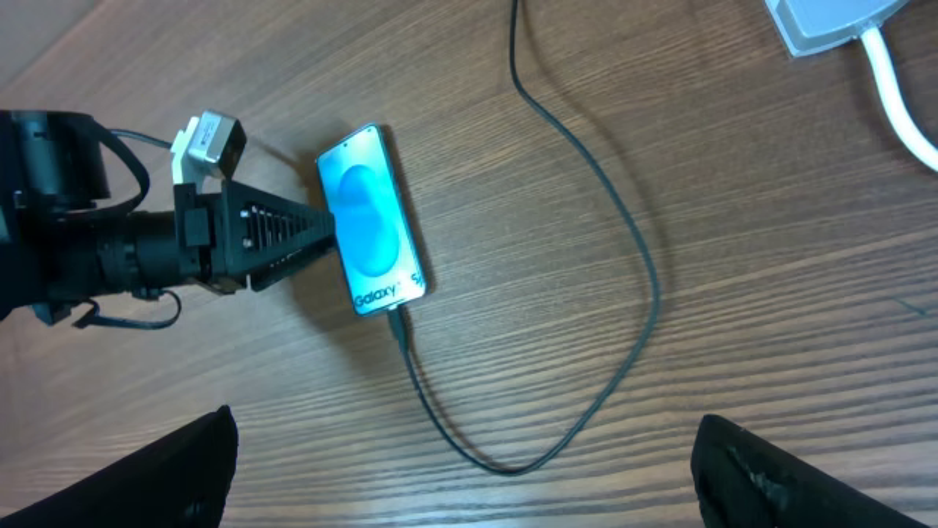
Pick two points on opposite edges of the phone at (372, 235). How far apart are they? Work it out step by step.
True size ≈ 14.5 cm
Edges: (345, 140), (393, 306)
Apparent size = sqrt((393 - 345)^2 + (306 - 140)^2) = 173 px
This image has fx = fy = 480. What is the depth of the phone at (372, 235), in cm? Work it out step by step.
Depth = focal length * true size / apparent size = 480 * 14.5 / 173 = 40.2 cm
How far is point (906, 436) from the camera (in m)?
0.25
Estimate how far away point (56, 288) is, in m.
0.28
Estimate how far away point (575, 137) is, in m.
0.32
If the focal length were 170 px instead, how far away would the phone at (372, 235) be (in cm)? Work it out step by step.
Depth = focal length * true size / apparent size = 170 * 14.5 / 173 = 14.2 cm
